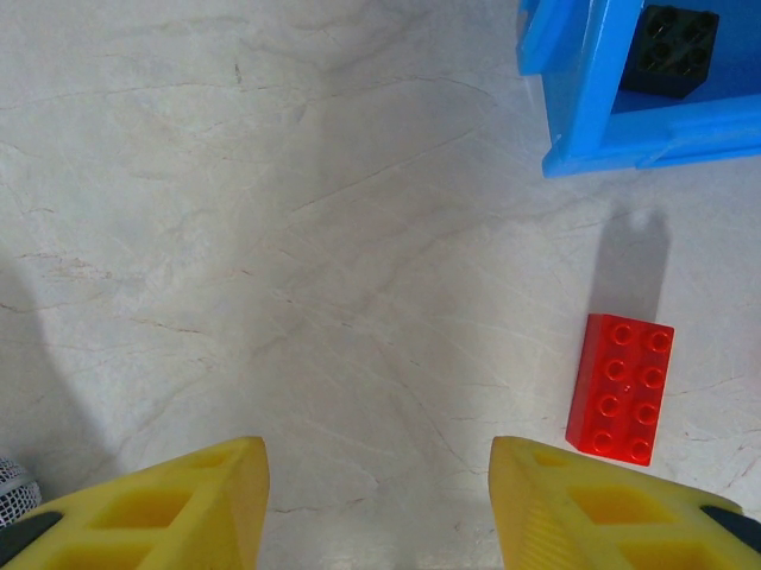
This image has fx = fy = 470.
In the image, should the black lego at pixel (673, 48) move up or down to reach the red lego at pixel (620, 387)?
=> Down.
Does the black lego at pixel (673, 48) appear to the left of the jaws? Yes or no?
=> No.
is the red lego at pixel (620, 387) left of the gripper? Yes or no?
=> No.
